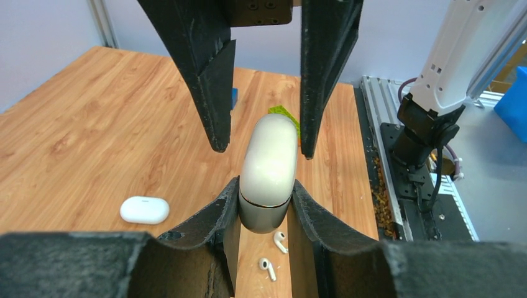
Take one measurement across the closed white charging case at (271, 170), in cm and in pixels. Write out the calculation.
Physical size ≈ 2.1 cm
Edges: (243, 163), (294, 176)
Size in the image = √((294 - 243)² + (176 - 163)²) = 53 px
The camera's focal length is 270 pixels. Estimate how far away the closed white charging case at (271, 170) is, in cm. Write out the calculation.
Depth = focal length · physical size / size in the image = 270 · 2.1 / 53 = 10.7 cm
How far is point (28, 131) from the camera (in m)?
0.48
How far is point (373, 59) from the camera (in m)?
0.71
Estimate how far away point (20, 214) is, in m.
0.38
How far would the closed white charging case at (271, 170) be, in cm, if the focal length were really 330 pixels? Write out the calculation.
Depth = focal length · physical size / size in the image = 330 · 2.1 / 53 = 13.1 cm
